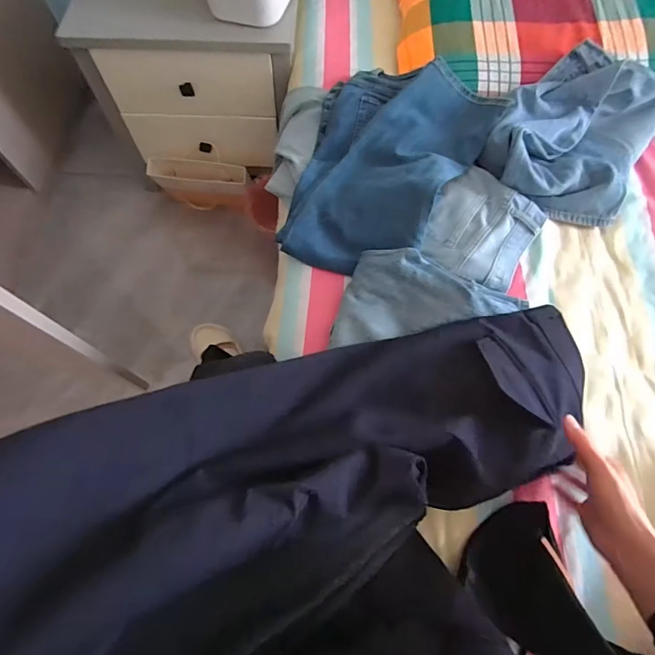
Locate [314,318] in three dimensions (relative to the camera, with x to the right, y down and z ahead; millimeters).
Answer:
(-22, -18, 629)

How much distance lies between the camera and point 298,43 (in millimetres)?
847

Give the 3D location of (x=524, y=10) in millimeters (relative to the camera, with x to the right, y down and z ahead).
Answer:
(378, -614, 771)

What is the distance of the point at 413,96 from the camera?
705mm

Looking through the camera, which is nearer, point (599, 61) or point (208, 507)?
point (208, 507)

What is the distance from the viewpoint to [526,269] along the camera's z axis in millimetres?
681

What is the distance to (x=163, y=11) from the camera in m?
0.759

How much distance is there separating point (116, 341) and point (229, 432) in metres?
0.642

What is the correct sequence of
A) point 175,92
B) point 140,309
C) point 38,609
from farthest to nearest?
point 140,309
point 175,92
point 38,609

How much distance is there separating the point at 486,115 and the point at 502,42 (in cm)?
16.5

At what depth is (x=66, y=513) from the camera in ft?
1.075

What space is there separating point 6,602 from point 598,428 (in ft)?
2.171

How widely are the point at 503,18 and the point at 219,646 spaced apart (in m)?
1.032

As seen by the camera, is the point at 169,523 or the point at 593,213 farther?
the point at 593,213

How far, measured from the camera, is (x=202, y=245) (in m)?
1.120

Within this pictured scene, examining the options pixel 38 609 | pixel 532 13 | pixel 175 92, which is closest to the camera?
pixel 38 609

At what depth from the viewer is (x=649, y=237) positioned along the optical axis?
71.6cm

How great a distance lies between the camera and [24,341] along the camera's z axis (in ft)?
3.157

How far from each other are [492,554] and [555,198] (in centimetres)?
54.9

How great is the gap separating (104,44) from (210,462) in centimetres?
84.3

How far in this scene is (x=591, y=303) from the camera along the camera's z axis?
0.672 m

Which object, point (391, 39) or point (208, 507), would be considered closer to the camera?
point (208, 507)

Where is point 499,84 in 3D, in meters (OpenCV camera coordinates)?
(0.313, -0.449, 0.745)
